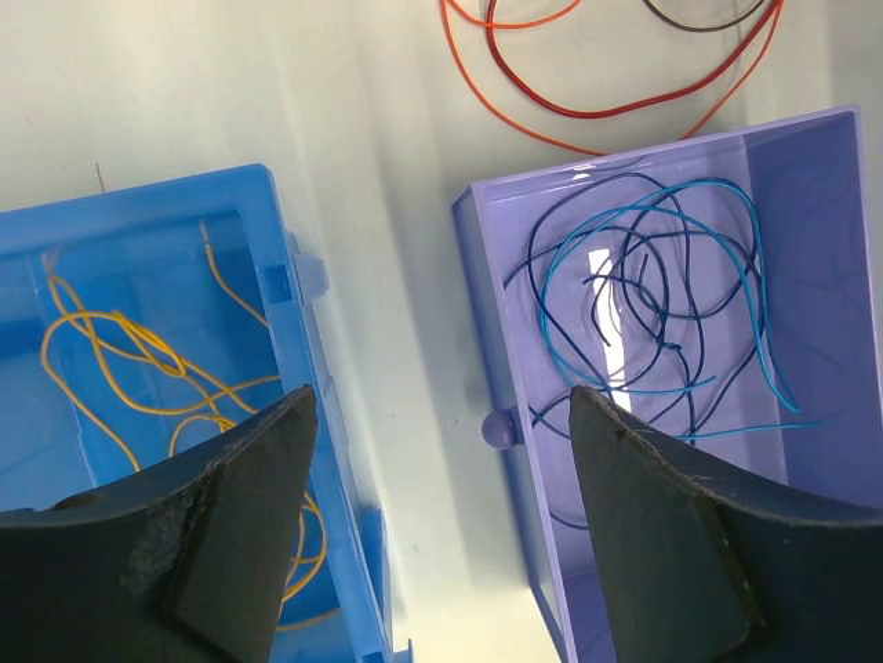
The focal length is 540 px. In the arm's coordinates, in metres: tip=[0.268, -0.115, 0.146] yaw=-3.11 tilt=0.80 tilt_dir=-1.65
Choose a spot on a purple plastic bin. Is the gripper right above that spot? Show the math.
Purple plastic bin: pixel (798, 166)
Spot straight below the gripper: (414, 346)
Error right in the picture ≈ 0.184 m
Error up in the picture ≈ 0.088 m
Picture right, in the arm's axes = (cos(yaw), sin(yaw)) = (cos(-3.11), sin(-3.11)) = (-1.000, -0.032)
Picture up, in the arm's axes = (-sin(yaw), cos(yaw)) = (0.032, -1.000)
Move = error right · picture right + error up · picture up = 0.184 · (-1.000, -0.032) + 0.088 · (0.032, -1.000) = (-0.181, -0.094) m
Target = tip + move = (0.268, -0.115) + (-0.181, -0.094) = (0.087, -0.209) m
Distance to move = √((-0.181)² + (-0.094)²) = 0.204 m
Lined up (within 0.02 m)? 0.204 ≥ 0.02, so no
